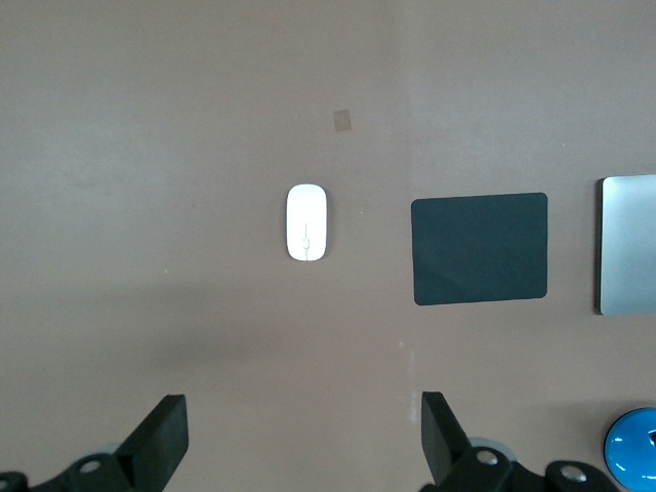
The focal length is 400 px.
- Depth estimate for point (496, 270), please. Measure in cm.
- 60.4 cm.
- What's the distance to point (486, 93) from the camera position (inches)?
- Close to 22.4 in.
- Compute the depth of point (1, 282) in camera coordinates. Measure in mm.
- I'd estimate 602 mm.
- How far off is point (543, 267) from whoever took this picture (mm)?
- Looks like 604 mm.
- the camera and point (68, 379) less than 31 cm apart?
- no
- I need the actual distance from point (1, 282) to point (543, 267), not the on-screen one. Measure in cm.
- It's about 82.9 cm.
